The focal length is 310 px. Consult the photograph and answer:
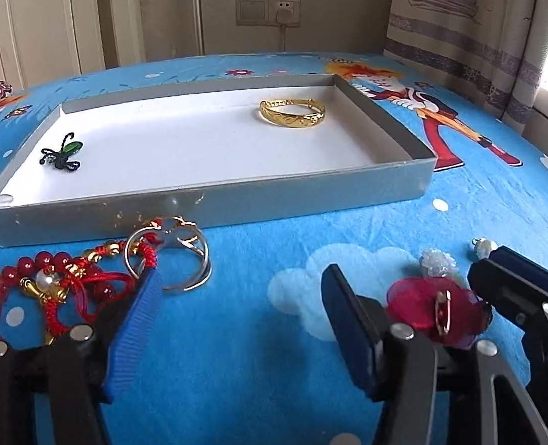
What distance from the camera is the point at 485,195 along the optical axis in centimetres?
21.0

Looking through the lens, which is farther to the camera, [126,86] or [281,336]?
[126,86]

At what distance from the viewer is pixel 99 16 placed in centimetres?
61.4

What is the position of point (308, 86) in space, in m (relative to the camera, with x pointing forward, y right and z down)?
(0.300, 0.039, -0.141)

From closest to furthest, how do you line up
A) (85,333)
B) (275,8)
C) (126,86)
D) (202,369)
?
(85,333) < (202,369) < (126,86) < (275,8)

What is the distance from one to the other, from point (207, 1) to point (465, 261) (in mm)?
843

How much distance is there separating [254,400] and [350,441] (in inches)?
1.63

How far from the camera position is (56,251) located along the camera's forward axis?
0.150m

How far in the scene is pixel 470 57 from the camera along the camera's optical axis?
0.473m

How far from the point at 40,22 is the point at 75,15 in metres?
0.130

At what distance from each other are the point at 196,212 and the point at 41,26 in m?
0.935

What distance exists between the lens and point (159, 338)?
4.80 inches

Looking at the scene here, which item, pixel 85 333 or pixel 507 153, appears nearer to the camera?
pixel 85 333

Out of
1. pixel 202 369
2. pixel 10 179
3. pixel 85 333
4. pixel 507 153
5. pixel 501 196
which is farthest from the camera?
pixel 507 153

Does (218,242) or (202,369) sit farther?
(218,242)

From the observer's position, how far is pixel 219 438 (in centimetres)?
9.3

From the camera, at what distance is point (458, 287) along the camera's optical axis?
124 millimetres

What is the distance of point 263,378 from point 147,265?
7.6cm

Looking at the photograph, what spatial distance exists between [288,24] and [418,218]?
30.20 inches

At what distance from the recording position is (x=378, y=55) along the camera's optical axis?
22.61 inches

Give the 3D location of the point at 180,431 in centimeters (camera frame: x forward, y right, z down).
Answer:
(9.3, -3.2, 8.0)

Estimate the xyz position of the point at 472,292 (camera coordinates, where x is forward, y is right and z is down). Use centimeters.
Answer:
(12.8, 9.9, 3.6)

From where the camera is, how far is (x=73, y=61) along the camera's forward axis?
0.673 meters
